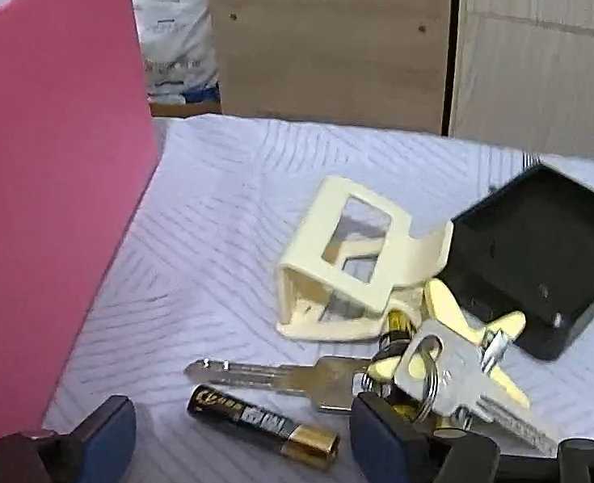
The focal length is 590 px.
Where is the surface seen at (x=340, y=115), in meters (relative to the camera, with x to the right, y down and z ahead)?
(0.087, -0.245, 1.169)

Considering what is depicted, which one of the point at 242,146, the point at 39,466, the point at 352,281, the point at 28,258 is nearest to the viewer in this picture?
the point at 39,466

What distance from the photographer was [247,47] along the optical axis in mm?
1133

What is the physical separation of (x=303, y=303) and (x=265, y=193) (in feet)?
0.25

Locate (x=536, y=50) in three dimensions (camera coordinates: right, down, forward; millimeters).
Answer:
(413, -327, 946)

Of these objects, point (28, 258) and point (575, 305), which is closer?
point (28, 258)

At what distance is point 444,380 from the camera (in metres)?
0.16

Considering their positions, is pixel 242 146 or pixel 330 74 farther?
pixel 330 74

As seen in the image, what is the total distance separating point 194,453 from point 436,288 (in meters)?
0.08

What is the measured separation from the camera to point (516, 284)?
189 millimetres

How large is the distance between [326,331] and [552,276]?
0.09 metres

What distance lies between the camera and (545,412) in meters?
0.17

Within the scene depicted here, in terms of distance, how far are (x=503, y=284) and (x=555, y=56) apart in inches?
35.58

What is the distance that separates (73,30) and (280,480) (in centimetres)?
14.9

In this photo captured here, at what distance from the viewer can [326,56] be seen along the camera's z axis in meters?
1.10

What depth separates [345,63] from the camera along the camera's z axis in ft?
3.60

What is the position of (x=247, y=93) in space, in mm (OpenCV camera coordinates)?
(-96, -299, 1197)

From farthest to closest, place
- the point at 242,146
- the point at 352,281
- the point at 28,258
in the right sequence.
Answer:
1. the point at 242,146
2. the point at 352,281
3. the point at 28,258

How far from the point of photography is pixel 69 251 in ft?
0.60

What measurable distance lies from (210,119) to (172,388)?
0.17m

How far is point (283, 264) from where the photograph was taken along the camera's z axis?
0.18m

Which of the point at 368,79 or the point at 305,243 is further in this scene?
the point at 368,79

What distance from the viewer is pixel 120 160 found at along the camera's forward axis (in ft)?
0.74
